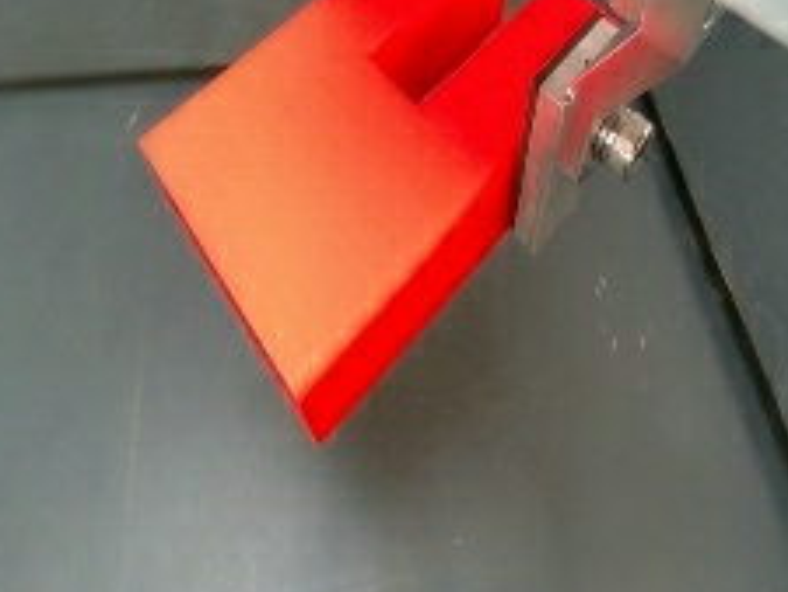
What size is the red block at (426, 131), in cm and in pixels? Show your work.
Physical size ≈ 10.4 cm
Opposite edges: (228, 290), (589, 2)
Apparent size = √((589 − 228)² + (290 − 2)²) = 462 px
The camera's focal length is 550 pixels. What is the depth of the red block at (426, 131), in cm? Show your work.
Distance = focal length × physical size ÷ apparent size = 550 × 10.4 ÷ 462 = 12.4 cm
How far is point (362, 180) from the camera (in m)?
0.12
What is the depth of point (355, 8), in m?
0.14
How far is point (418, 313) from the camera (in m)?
0.12
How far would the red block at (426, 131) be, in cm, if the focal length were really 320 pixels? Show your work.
Distance = focal length × physical size ÷ apparent size = 320 × 10.4 ÷ 462 = 7.2 cm
